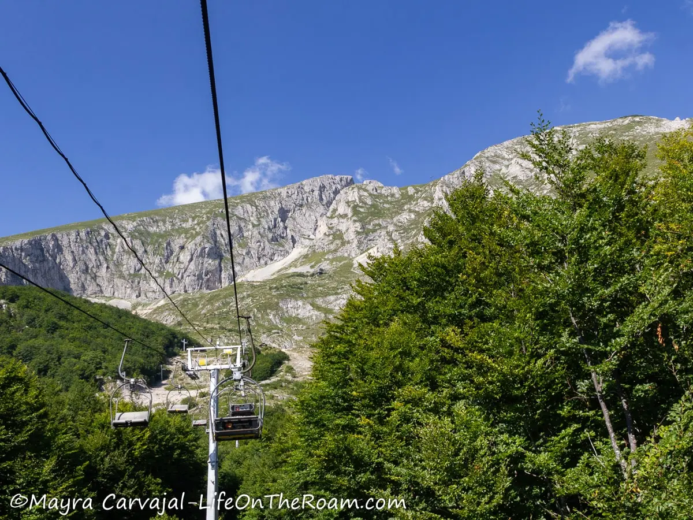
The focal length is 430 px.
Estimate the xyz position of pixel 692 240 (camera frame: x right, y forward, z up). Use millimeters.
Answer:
(12378, 15328, 693)

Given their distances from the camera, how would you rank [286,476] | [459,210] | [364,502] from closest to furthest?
[364,502], [459,210], [286,476]

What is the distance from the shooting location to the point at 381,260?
3388 cm

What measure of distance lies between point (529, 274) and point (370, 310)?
1532 cm

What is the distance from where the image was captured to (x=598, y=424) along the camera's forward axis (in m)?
15.6

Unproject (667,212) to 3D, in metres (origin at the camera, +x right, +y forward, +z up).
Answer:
(14.22, 18.97, 2.11)

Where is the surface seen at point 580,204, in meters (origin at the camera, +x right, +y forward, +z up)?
(9.27, 16.98, 2.19)

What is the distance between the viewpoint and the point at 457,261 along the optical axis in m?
24.3

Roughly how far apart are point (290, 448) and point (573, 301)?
3218 centimetres

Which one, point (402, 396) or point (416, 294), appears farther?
point (416, 294)

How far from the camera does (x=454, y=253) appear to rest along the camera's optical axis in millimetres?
24719

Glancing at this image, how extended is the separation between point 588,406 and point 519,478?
3753 millimetres

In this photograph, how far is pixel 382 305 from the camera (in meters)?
29.5

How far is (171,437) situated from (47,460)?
79.6 ft

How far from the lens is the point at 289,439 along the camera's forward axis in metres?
39.4

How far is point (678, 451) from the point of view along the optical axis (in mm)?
10203

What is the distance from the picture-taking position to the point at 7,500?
25.1 m

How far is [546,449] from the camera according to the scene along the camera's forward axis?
47.9 ft

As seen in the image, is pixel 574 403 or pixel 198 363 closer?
pixel 574 403

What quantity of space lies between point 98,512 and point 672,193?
48856 mm

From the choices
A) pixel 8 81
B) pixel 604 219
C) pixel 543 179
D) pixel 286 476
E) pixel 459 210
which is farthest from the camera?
pixel 286 476

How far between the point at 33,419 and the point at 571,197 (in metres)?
36.5
